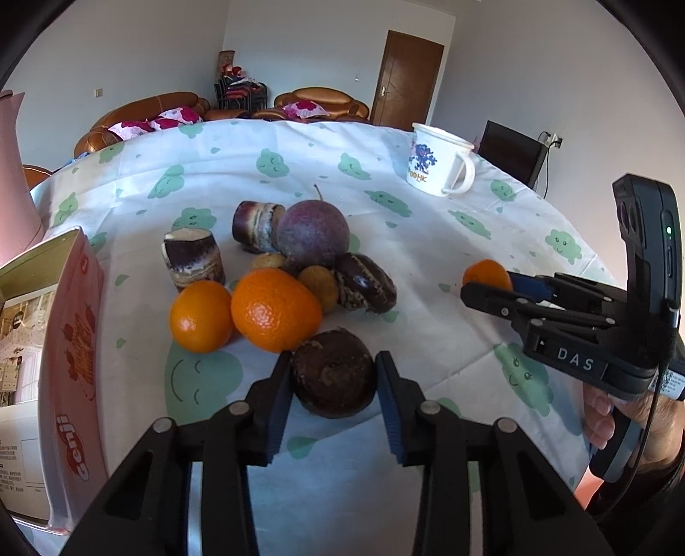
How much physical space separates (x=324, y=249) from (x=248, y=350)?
0.245 ft

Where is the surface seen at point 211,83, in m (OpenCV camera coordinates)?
(-1.851, -3.143, 2.644)

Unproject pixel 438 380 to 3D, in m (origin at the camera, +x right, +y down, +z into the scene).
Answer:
(0.061, 0.051, 0.140)

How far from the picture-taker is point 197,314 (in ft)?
0.371

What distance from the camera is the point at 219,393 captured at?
11.5cm

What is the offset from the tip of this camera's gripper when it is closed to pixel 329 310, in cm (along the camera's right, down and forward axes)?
(-0.4, -2.3, 3.4)

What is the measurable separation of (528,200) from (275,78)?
4282 mm

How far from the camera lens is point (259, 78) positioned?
9.619 ft

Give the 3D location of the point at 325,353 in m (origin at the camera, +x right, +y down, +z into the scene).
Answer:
(-0.004, 0.025, 0.104)

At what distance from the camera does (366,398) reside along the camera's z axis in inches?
4.09

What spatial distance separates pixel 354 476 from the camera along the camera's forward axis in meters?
0.097

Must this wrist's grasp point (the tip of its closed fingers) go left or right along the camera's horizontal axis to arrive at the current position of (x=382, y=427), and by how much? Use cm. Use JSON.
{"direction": "right", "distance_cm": 2.4}

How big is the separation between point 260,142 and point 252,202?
20.8 cm

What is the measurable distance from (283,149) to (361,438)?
0.369 m

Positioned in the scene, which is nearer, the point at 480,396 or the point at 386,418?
the point at 386,418

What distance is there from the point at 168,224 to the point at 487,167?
0.532 m

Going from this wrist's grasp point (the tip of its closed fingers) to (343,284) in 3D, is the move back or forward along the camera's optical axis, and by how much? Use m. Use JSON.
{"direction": "forward", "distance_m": 0.020}

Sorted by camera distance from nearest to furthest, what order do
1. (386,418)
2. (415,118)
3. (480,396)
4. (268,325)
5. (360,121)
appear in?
(386,418) → (268,325) → (480,396) → (360,121) → (415,118)

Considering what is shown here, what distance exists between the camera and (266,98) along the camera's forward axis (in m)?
3.084

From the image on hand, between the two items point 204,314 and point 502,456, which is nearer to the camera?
point 502,456

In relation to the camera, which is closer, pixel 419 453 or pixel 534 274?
pixel 419 453

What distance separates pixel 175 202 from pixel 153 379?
0.208 m

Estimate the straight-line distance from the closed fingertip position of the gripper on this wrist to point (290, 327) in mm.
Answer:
31

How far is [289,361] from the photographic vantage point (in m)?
0.109

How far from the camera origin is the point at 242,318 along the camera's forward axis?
11.3 cm

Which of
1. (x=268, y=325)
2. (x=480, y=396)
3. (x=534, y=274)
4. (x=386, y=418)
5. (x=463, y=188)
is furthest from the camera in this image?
(x=463, y=188)

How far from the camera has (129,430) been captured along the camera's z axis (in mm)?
87
